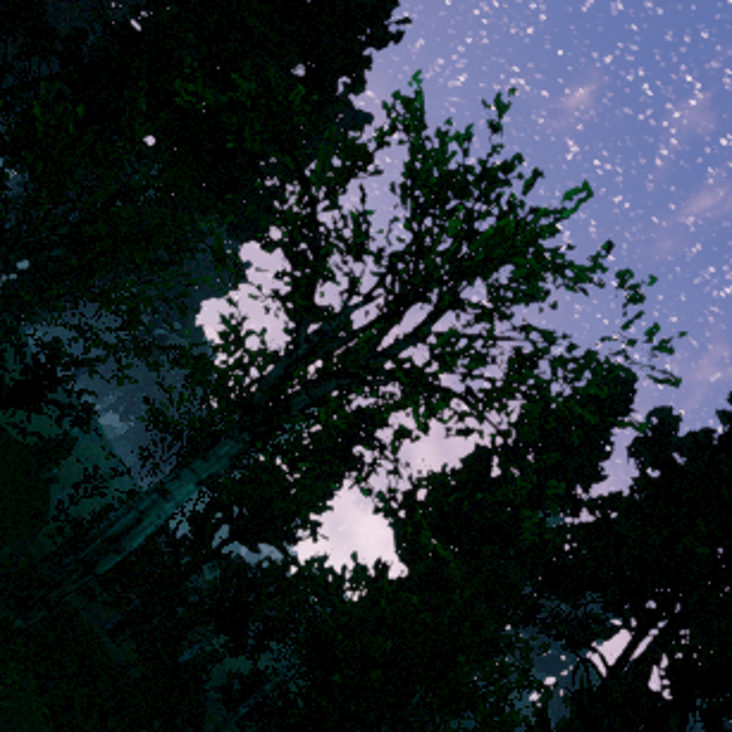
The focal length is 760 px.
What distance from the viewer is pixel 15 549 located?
18886mm

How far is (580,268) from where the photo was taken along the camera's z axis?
74.0 feet

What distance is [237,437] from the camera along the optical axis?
79.6ft

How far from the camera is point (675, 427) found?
155 ft

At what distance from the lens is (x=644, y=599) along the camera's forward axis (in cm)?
2362

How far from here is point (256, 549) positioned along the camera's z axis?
2270 inches

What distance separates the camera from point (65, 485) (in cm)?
8306
